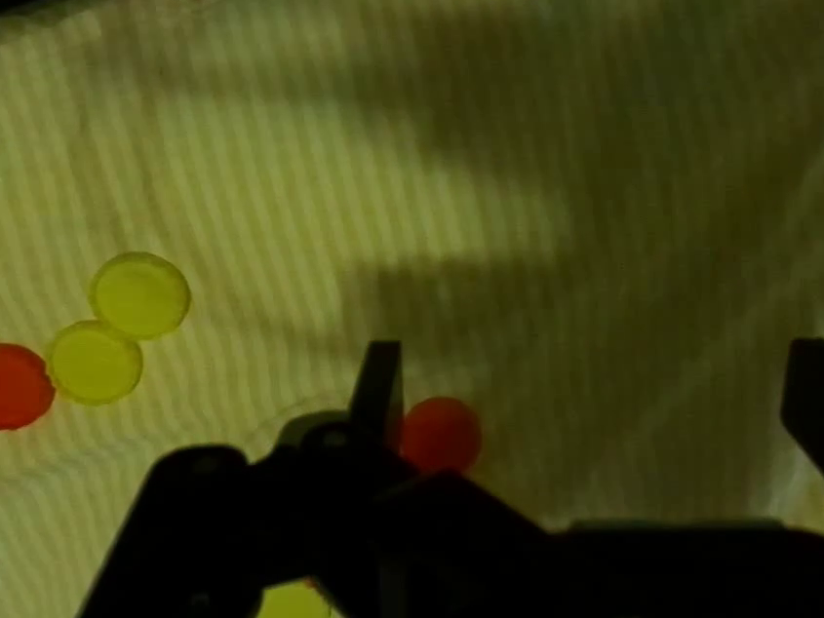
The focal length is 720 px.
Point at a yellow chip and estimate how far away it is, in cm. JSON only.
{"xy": [94, 361], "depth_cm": 25.8}
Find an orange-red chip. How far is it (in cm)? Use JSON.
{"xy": [7, 393], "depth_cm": 26.0}
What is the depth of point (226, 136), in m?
0.247
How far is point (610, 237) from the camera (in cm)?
25.1
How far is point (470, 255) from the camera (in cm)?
25.5
